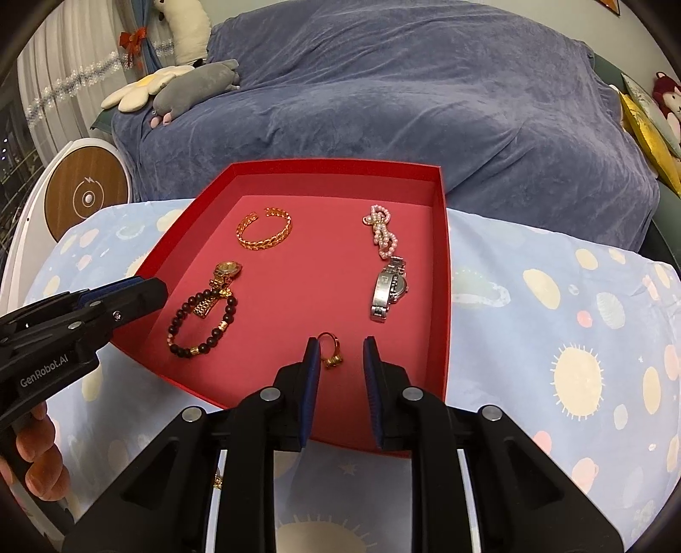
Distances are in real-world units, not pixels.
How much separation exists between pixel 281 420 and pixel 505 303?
0.618 ft

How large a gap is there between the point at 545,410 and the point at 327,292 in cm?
19.4

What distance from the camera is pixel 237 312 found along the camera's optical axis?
20.1 centimetres

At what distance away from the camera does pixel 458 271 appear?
0.20 meters

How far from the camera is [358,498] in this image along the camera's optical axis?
0.11m

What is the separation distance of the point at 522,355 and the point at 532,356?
0.035ft

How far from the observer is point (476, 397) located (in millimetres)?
141

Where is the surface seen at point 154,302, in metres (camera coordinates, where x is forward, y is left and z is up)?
(0.120, 0.105, -0.015)

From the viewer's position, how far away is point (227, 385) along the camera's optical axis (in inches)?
6.36

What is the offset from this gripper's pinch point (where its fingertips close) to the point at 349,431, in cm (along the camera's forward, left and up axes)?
(1.0, -0.4, -5.7)

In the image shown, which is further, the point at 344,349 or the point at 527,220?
the point at 527,220

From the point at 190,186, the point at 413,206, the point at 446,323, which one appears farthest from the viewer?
the point at 190,186

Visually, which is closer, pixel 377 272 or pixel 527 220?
pixel 377 272

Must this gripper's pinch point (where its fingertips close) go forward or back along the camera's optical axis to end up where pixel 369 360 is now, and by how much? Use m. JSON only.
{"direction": "back", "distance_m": 0.026}

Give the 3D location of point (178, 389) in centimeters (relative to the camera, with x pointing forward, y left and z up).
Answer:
(15.8, 12.4, -8.7)

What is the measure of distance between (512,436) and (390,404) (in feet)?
0.14

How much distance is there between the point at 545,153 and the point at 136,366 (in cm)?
89.7

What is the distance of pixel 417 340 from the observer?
17.2 centimetres

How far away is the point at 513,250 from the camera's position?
0.22 m

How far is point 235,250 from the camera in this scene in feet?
0.81

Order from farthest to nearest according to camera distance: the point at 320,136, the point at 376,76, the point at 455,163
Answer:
the point at 376,76, the point at 320,136, the point at 455,163

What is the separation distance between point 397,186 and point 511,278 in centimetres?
14.5

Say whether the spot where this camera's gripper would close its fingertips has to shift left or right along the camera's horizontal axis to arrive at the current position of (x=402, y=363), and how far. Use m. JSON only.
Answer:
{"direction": "right", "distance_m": 0.039}

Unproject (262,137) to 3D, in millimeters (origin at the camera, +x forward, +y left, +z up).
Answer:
(681, 235, 416)

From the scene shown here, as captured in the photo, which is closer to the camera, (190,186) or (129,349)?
(129,349)

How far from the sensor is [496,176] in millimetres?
572

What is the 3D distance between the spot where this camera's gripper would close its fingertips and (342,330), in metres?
0.06
